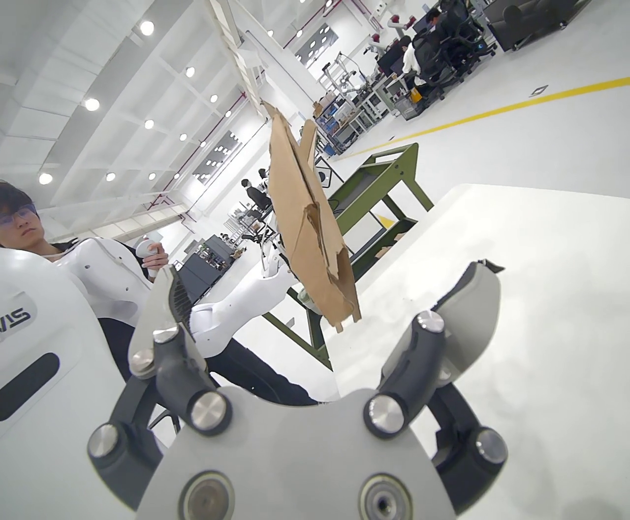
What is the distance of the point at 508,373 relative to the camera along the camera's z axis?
29.8 cm

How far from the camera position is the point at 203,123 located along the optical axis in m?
5.56

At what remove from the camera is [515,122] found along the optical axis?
5.812ft

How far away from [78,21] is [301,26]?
17.162 ft

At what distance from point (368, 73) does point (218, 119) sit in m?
3.90

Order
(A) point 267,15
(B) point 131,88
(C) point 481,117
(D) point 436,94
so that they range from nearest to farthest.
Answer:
(C) point 481,117 < (B) point 131,88 < (D) point 436,94 < (A) point 267,15

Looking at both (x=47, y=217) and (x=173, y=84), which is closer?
(x=47, y=217)

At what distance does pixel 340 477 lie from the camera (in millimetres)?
48

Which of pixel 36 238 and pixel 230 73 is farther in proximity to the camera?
pixel 230 73

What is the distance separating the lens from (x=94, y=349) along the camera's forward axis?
0.26 meters

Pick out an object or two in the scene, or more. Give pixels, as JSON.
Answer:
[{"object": "carton", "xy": [305, 222]}]

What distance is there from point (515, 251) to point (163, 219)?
21.155ft

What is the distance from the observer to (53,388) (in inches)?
8.16

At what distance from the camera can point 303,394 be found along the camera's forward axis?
3.523 ft

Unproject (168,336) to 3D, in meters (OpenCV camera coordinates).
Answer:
(-0.045, 0.029, 0.080)

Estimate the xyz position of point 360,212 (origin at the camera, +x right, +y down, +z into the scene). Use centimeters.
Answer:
(18.4, -12.0, 74.0)

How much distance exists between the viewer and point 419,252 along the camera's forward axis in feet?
2.02

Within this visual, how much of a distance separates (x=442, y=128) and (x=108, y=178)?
18.648 ft
